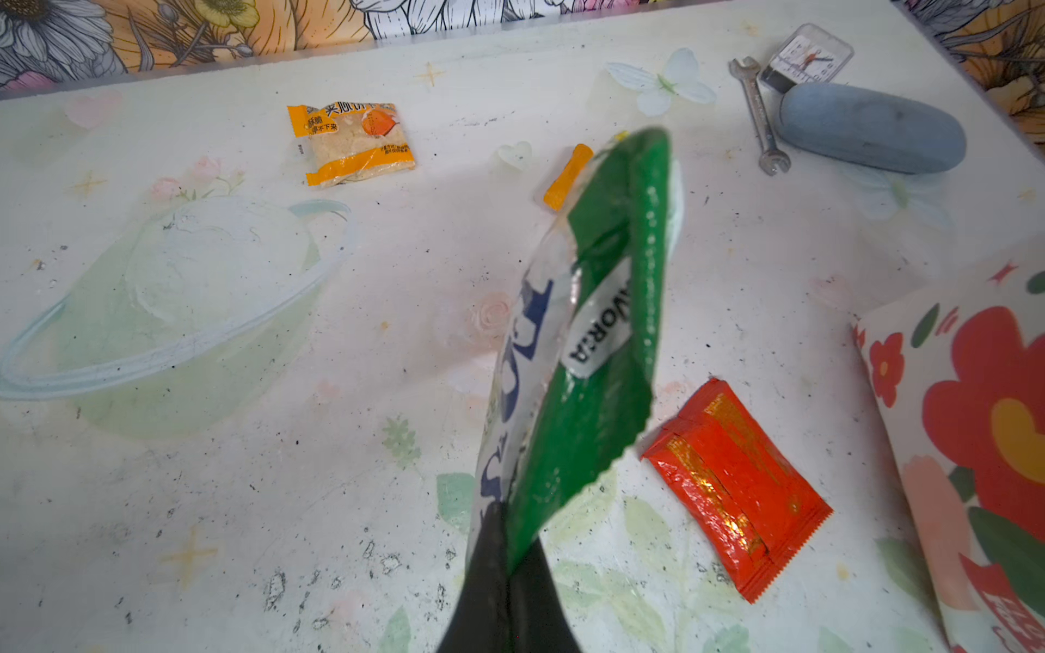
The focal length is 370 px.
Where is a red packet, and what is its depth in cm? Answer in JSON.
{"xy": [752, 501], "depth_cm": 23.7}
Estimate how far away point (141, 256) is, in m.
0.31
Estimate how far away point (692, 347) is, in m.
0.29
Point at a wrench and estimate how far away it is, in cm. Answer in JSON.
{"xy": [774, 161], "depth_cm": 35.4}
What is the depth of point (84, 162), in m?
0.34
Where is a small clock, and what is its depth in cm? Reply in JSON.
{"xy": [814, 55], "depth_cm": 37.5}
